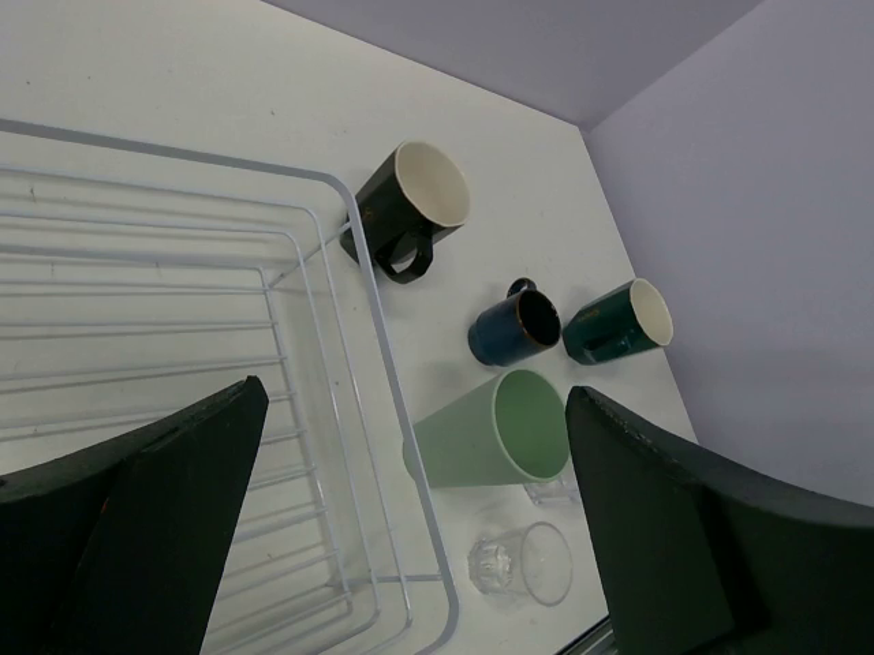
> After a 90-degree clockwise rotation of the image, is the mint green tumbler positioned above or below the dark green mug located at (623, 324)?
Above
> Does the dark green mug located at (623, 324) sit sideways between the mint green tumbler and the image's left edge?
No
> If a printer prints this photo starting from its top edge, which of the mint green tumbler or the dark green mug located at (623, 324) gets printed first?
The dark green mug
